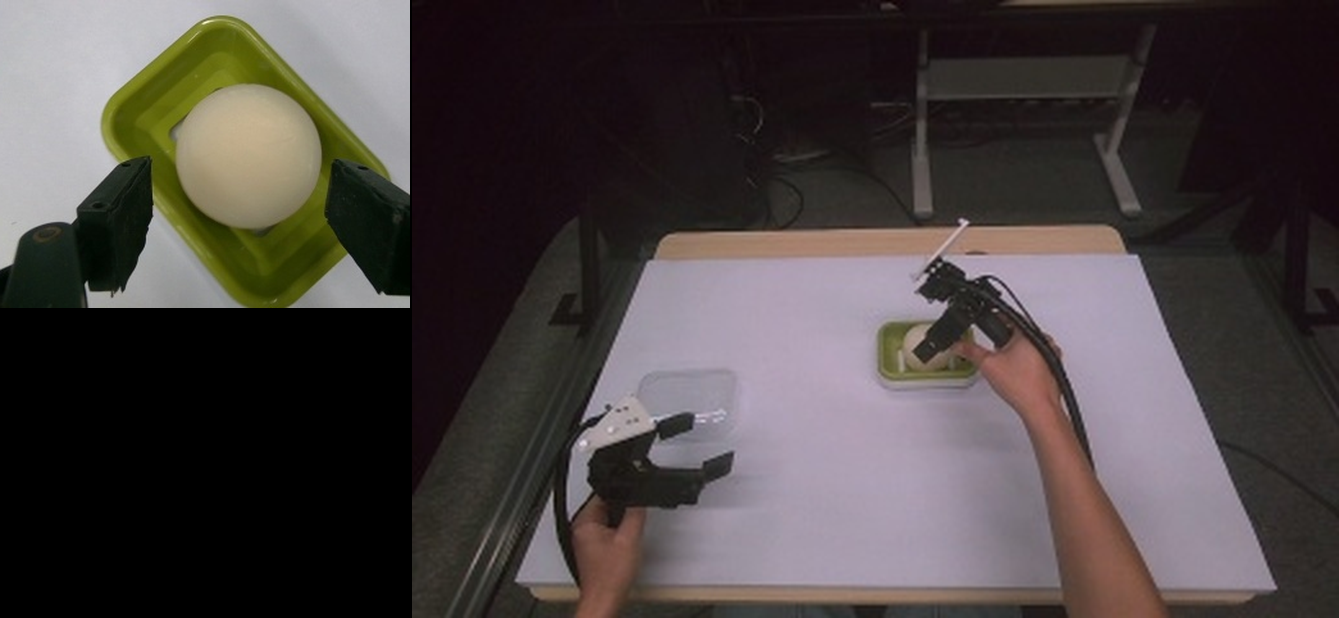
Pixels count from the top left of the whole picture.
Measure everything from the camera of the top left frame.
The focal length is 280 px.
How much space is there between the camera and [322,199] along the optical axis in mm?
149

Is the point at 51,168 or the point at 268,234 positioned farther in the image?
the point at 51,168

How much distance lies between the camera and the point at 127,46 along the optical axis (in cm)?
17.7

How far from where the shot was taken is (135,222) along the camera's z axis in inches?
3.16

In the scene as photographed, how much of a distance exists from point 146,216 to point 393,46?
0.574 feet

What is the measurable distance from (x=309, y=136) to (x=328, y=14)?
0.10 m

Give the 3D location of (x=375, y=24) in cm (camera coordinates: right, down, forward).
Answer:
(10.5, -7.9, 16.7)

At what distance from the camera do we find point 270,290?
5.00 inches

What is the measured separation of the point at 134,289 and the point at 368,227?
135 mm

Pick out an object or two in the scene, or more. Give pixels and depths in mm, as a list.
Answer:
- glossy lime-green rounded-rectangular plastic dish (134, 103): 143 mm
- smooth cream-white ball (249, 156): 122 mm

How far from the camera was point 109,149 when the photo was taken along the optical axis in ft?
0.45

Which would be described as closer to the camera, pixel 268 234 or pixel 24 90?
pixel 268 234

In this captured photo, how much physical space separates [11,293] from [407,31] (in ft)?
0.72

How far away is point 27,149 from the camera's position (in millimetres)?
176

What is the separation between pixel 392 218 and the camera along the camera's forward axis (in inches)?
2.60

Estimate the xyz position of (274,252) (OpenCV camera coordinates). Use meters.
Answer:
(0.037, 0.052, 0.148)

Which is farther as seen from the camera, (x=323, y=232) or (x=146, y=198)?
(x=323, y=232)

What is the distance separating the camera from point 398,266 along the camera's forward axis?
2.64 inches
